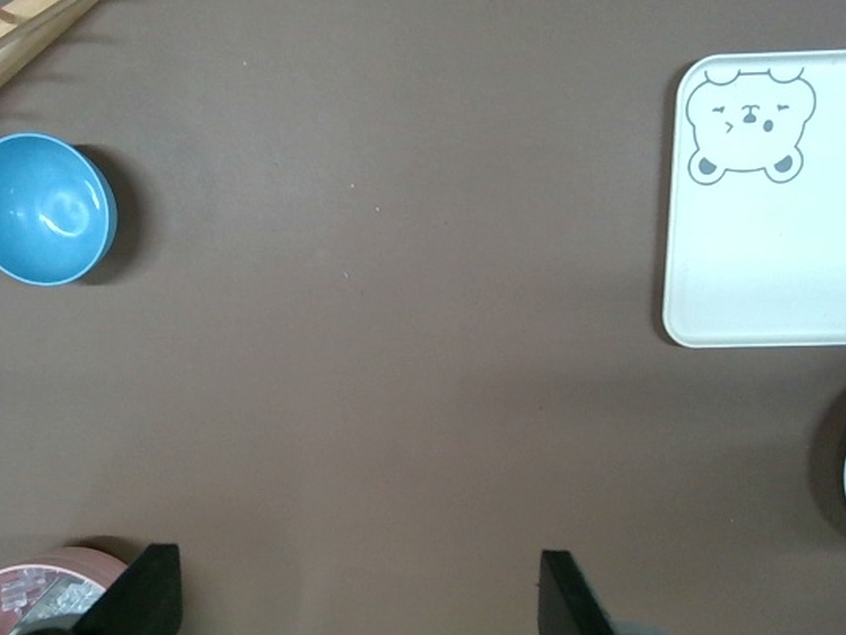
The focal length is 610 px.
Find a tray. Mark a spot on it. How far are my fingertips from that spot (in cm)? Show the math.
Where the fingertips would meet: pixel (361, 583), depth ≈ 16.4 cm
Tray: pixel (783, 172), depth ≈ 56.5 cm
Ahead = object depth - fingertip depth = 56.5 - 16.4 = 40.1 cm
Right of the fingertips ≈ 36.9 cm
Down from the fingertips ≈ -23.1 cm
Straight-line distance = sqrt(ahead^2 + right^2 + down^2) = sqrt(40.1^2 + 36.9^2 + (-23.1)^2) = 59.2 cm
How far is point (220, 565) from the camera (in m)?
0.677
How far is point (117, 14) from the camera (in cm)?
55.9
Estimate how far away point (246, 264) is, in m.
0.605
